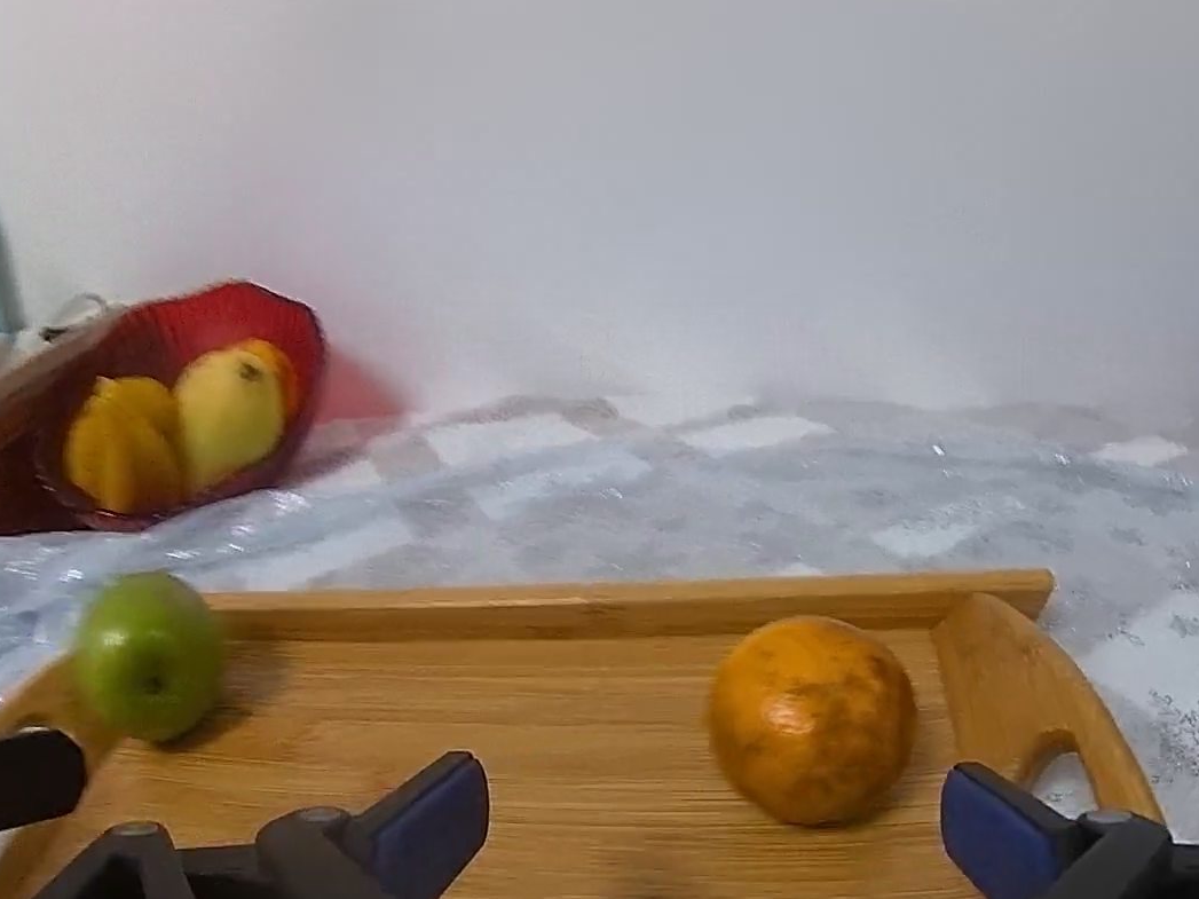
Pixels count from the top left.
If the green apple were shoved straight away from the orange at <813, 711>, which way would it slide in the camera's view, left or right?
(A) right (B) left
(B) left
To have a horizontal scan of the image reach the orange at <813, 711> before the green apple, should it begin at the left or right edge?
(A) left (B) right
(B) right
